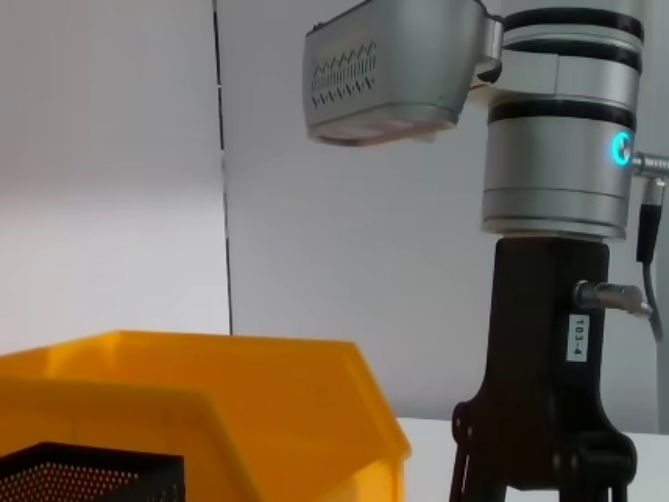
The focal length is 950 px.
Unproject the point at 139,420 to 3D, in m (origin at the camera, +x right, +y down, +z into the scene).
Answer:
(-0.092, 0.081, 0.456)

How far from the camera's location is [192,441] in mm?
441

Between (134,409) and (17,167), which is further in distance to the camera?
(17,167)

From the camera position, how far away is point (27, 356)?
0.569m

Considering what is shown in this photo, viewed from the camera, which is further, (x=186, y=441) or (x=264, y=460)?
(x=264, y=460)

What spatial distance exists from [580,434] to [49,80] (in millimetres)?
505

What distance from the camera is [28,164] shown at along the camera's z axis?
678mm

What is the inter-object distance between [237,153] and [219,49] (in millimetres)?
100

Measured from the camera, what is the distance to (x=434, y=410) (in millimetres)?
863

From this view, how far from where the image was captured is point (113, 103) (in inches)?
30.23

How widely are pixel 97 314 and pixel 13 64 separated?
19.6 cm

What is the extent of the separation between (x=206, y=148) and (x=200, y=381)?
0.350 meters

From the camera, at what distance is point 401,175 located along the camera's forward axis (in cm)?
86.5

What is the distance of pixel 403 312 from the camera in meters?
0.871

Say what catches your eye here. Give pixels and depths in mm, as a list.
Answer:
- trash can (203,426): 434 mm

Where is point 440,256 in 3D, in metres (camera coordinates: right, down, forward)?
(0.096, 0.005, 0.857)

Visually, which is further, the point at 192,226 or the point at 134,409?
the point at 192,226

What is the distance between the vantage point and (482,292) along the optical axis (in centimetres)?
84.5
